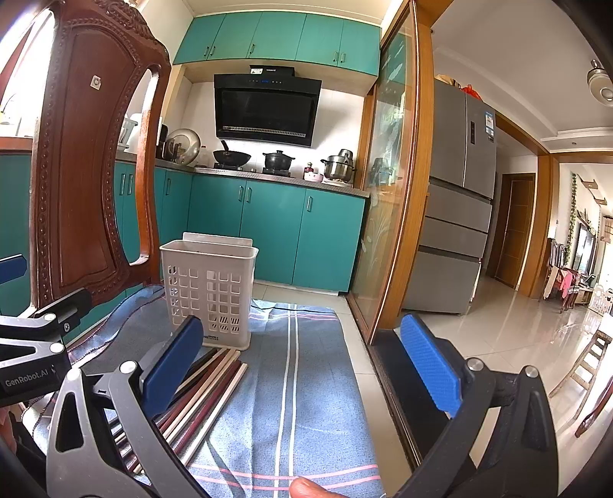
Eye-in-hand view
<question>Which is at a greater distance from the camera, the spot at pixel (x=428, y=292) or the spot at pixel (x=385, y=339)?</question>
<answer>the spot at pixel (x=428, y=292)</answer>
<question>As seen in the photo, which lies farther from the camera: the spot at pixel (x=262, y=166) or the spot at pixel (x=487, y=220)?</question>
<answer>the spot at pixel (x=262, y=166)</answer>
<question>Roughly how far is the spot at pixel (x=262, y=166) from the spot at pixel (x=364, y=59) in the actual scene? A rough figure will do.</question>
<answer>4 ft</answer>
